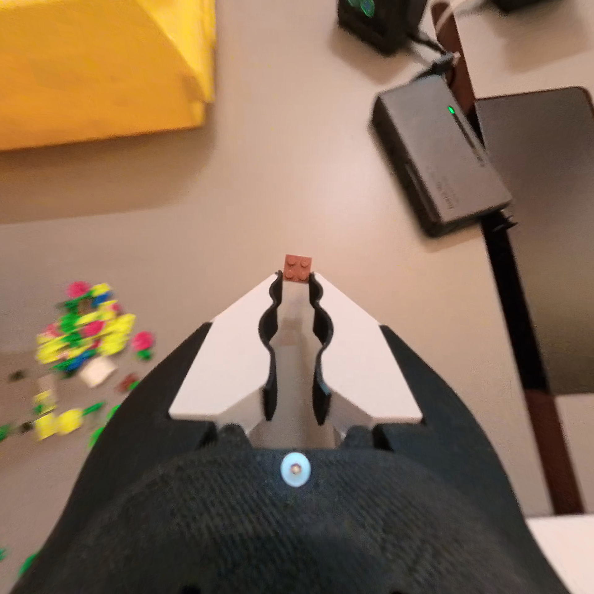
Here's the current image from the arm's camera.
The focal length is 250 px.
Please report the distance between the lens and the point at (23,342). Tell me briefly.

Around 21.1 centimetres.

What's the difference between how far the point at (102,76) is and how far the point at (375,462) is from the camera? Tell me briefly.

13.1 centimetres behind.

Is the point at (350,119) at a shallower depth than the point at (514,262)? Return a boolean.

false

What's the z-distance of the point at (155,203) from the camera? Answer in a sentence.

Its depth is about 22.7 centimetres.

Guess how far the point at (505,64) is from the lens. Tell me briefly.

Roughly 22.9 centimetres.

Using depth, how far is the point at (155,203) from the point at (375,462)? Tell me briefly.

Roughly 25.7 centimetres.

